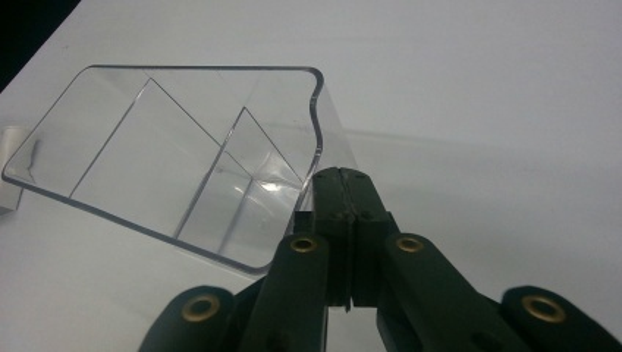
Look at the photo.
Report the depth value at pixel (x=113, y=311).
205 mm
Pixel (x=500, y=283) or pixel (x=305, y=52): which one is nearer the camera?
Pixel (x=500, y=283)
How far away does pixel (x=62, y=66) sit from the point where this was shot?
421 mm
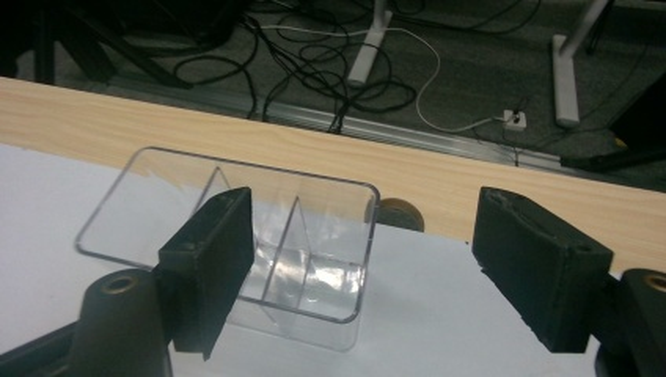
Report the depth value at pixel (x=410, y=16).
1465 mm
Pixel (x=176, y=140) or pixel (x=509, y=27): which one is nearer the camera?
Pixel (x=176, y=140)
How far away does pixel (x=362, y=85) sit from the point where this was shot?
1229 mm
